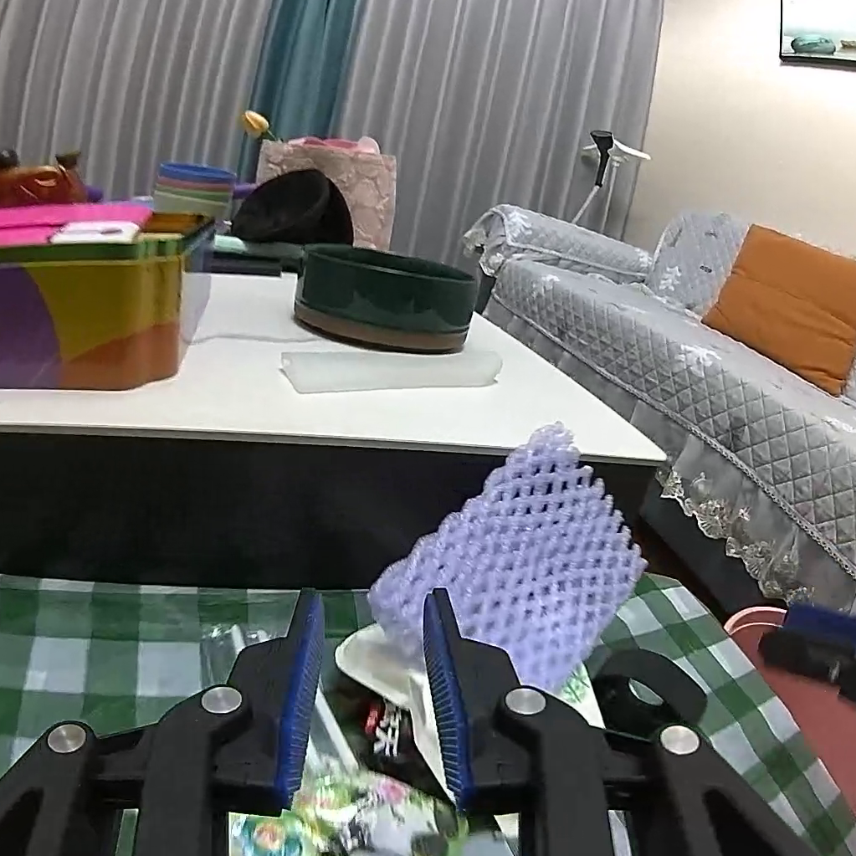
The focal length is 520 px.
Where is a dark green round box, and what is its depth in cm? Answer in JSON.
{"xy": [385, 298], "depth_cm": 33.9}
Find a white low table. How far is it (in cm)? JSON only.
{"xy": [226, 423], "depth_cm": 22.2}
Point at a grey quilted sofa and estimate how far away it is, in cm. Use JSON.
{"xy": [795, 398], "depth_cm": 66.3}
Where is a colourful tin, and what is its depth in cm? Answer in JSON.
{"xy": [8, 315], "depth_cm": 19.4}
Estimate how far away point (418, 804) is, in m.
0.165
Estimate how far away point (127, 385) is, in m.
0.233
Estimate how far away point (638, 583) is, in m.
0.337
